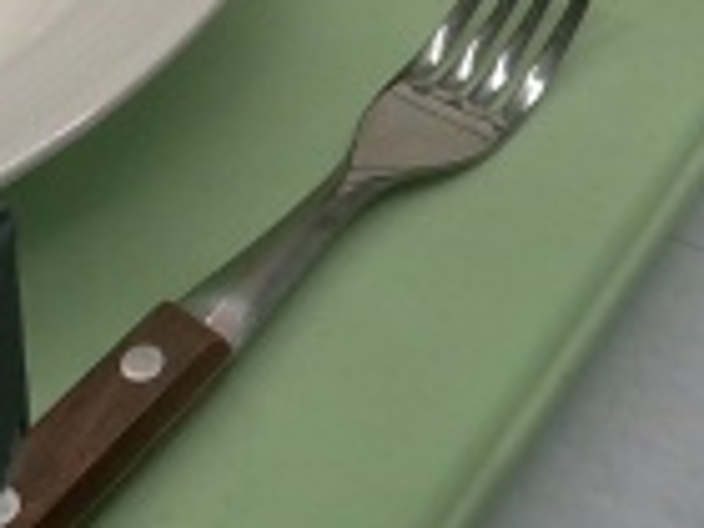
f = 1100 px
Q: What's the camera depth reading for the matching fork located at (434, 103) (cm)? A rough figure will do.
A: 20
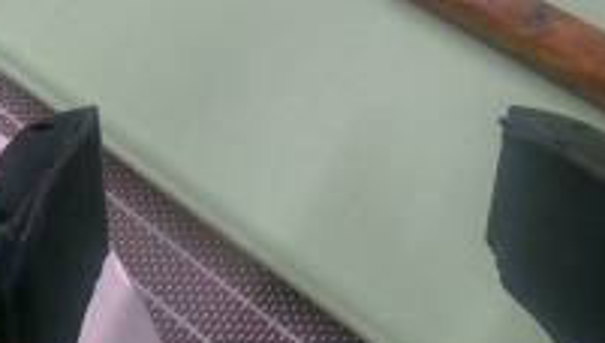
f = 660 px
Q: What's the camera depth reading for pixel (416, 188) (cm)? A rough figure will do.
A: 16
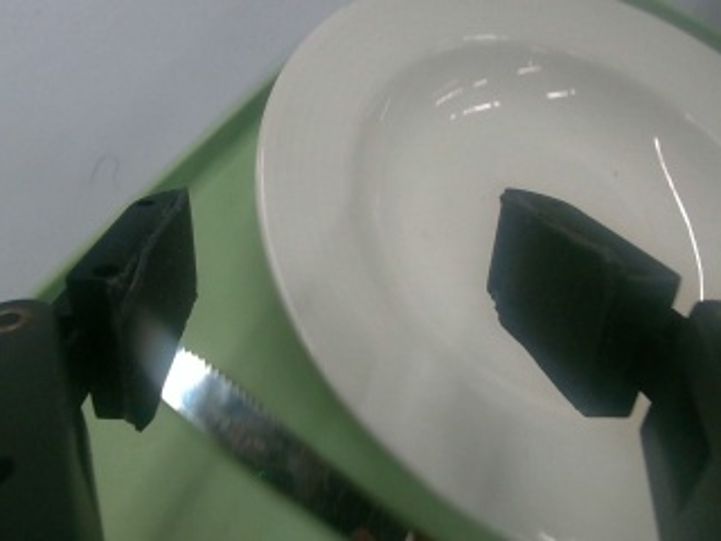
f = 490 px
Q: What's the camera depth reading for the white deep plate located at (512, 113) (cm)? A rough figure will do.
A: 21
